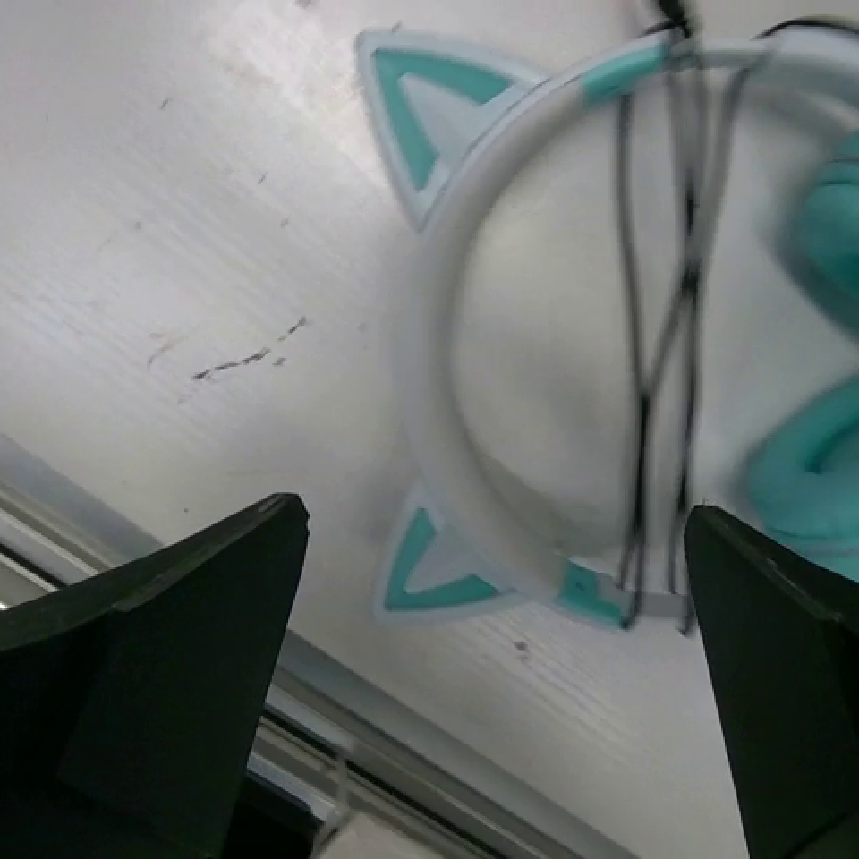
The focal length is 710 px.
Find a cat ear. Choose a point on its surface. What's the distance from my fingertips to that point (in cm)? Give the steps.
Where the fingertips would meet: at (492, 514), depth ≈ 14.9 cm
Cat ear: at (435, 90), depth ≈ 20.8 cm
Forward = object depth - fingertip depth = 20.8 - 14.9 = 5.9 cm
Right of the fingertips ≈ -1.9 cm
Down from the fingertips ≈ -11.9 cm
Distance = √(forward² + right² + down²) = √(5.9² + (-1.9)² + (-11.9)²) = 13.4 cm
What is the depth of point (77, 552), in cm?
23.1
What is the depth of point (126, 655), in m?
0.085
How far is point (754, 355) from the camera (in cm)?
24.3
